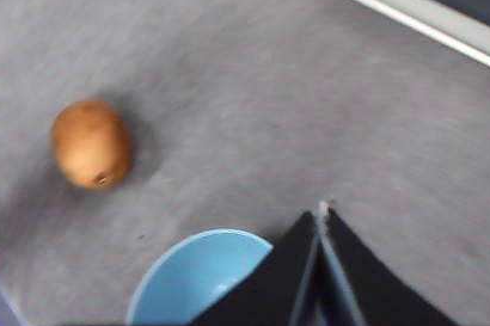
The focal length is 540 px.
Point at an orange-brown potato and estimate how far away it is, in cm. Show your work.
Position in the image: (91, 142)
Opposite edges: (79, 100), (104, 188)
Size in pixels = sqrt((104 - 79)^2 + (188 - 100)^2) = 91 px
Actual size ≈ 8.1 cm
Depth = focal length * actual size / size in pixels = 540 * 8.1 / 91 = 48.1 cm
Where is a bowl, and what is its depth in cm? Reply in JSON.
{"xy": [197, 277], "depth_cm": 39.7}
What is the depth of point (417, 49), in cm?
47.5
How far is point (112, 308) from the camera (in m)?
0.431
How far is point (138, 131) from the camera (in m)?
0.514
